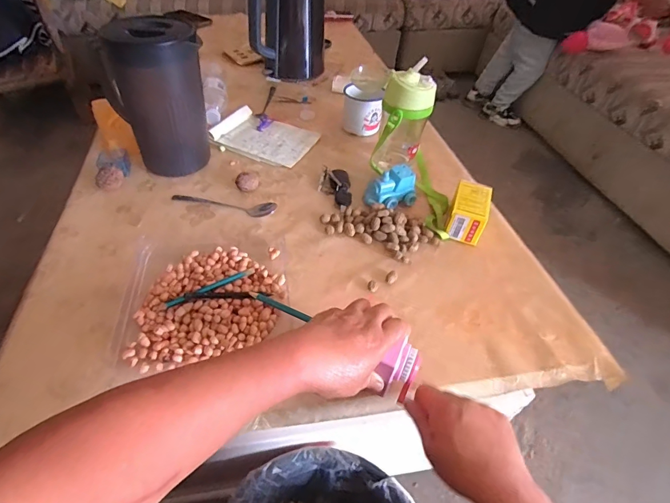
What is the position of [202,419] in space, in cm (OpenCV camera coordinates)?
(-9.4, 11.8, 26.6)

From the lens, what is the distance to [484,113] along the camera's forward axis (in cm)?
186.6

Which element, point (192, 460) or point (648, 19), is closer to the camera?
point (192, 460)

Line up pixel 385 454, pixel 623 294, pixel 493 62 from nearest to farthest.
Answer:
pixel 385 454, pixel 623 294, pixel 493 62

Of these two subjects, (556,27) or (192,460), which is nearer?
(192,460)

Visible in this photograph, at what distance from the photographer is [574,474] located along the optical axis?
82.6cm

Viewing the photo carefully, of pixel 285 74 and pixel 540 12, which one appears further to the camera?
pixel 540 12

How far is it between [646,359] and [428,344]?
0.88 m

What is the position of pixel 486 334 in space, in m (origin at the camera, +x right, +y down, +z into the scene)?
(0.184, 0.102, 0.491)

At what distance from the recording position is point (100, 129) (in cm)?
73.2

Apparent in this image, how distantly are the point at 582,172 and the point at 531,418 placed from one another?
3.464ft

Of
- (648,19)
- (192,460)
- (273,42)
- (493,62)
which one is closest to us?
(192,460)

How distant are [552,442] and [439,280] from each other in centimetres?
58.5

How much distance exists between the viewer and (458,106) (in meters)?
1.92

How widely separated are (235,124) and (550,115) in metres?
1.43

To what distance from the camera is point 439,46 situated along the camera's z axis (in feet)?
6.54

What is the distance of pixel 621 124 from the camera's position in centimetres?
137.4

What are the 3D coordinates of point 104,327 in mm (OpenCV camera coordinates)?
(-278, 91, 446)

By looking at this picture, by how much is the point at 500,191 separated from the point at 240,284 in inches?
52.08

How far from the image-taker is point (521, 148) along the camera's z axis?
1.72 m

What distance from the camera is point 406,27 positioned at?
1906 mm

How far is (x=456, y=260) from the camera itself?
572 mm

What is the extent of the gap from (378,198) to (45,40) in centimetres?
162.4
